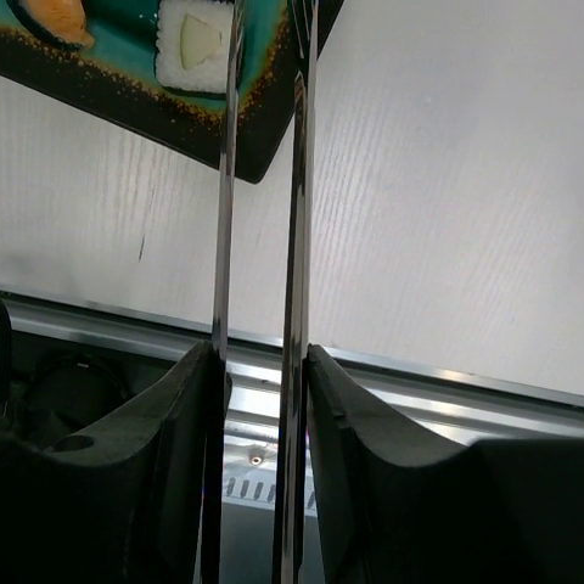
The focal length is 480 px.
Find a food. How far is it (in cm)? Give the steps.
Pixel: (194, 27)
Edge pixels: (157, 41), (229, 49)
Size in the image = √((229 - 157)² + (49 - 41)²) = 72 px
True size ≈ 3.4 cm
Distance from the camera = focal length × true size / size in the image = 480 × 3.4 / 72 = 22.7 cm
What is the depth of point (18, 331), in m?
0.313
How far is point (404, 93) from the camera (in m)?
0.262
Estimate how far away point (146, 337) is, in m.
0.318
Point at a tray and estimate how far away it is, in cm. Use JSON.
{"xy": [107, 79], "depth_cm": 24.0}
